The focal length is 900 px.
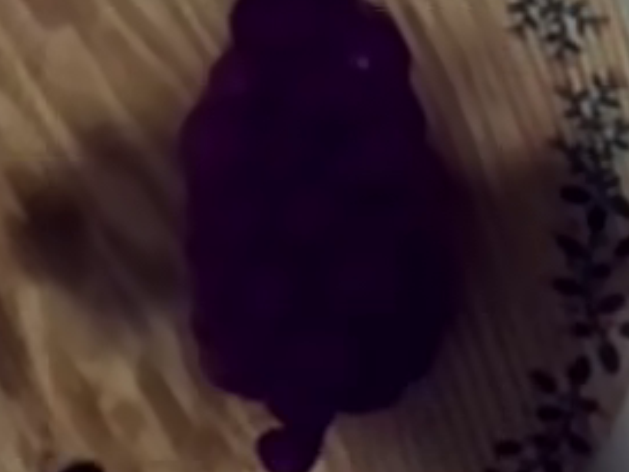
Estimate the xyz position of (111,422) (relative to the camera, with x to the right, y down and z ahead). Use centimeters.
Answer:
(-6.2, 5.6, 26.5)

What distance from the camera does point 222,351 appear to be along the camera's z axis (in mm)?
199

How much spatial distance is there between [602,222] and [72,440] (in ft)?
0.562

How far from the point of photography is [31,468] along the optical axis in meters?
0.275

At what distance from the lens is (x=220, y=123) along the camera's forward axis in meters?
0.191

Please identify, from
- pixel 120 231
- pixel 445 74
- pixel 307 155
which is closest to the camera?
pixel 307 155

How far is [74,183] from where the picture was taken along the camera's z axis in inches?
9.70

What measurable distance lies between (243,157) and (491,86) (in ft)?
0.214

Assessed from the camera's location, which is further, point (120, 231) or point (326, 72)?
point (120, 231)

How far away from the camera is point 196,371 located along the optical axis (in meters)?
0.254

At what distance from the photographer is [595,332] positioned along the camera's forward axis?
22.1cm

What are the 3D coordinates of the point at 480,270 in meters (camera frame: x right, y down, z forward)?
(0.042, 0.009, 0.226)

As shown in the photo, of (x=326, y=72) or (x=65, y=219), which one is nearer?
(x=326, y=72)

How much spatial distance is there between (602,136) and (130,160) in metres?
0.124

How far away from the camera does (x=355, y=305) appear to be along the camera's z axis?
19.1 cm

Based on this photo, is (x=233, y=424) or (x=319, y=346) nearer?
(x=319, y=346)

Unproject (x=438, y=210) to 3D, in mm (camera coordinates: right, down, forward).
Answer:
(28, -6, 203)

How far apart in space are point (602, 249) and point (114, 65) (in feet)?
0.447

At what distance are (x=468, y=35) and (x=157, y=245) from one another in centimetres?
10.1

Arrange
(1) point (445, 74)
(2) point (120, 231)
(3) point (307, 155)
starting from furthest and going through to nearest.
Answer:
(2) point (120, 231), (1) point (445, 74), (3) point (307, 155)

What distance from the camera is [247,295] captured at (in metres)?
0.194

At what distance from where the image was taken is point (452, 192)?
0.223 metres

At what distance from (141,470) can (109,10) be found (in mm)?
137
